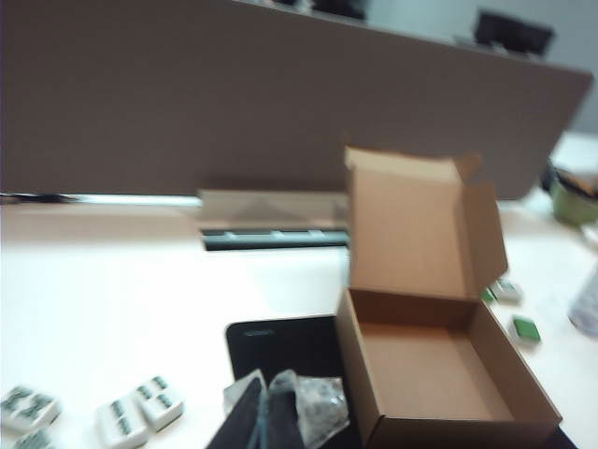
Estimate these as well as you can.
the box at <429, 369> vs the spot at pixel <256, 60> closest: The box at <429, 369>.
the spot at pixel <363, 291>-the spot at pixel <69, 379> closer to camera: The spot at pixel <69, 379>.
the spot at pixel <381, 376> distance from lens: 51.2 cm.
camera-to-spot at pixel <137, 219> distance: 69.0 cm.
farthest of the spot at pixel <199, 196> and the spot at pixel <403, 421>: The spot at pixel <199, 196>.
